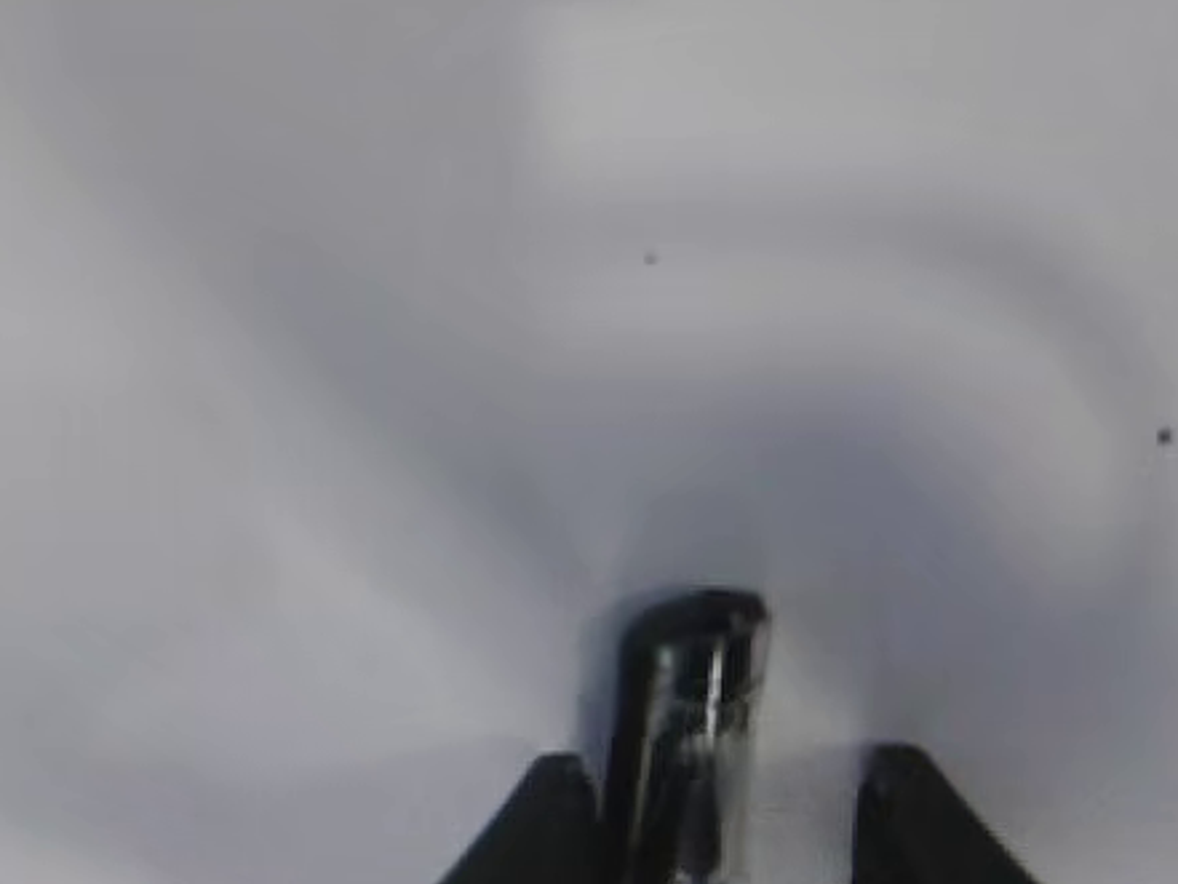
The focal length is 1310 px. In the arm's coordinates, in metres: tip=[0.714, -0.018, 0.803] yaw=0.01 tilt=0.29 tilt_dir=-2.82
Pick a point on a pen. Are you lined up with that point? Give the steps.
Pen: at (685, 823)
Where the gripper would land: (722, 791)
Offset right in the picture ≈ -0.001 m
Offset up in the picture ≈ 0.005 m (measured in the arm's xy plane; from this camera angle, the point appears below the landing spot)
Picture right, in the arm's axes = (cos(yaw), sin(yaw)) = (cos(0.01), sin(0.01)) = (1.000, 0.010)
Picture up, in the arm's axes = (-sin(yaw), cos(yaw)) = (-0.010, 1.000)
Move = offset right × picture right + offset up × picture up = -0.001 × (1.000, 0.010) + 0.005 × (-0.010, 1.000) = (-0.001, 0.005) m
Target = tip + move = (0.714, -0.018) + (-0.001, 0.005) = (0.713, -0.013) m
Length of the move = √((-0.001)² + 0.005²) = 0.005 m
Lined up (within 0.02 m)? 0.005 < 0.02, so yes
